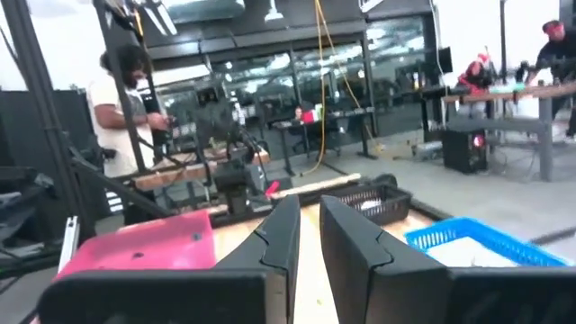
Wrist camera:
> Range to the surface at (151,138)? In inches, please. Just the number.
72.6
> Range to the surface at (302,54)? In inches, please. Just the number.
172.4
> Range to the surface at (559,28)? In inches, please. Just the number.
116.0
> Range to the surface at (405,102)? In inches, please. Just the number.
187.9
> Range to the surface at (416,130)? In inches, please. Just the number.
192.0
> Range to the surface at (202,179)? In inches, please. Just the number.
67.4
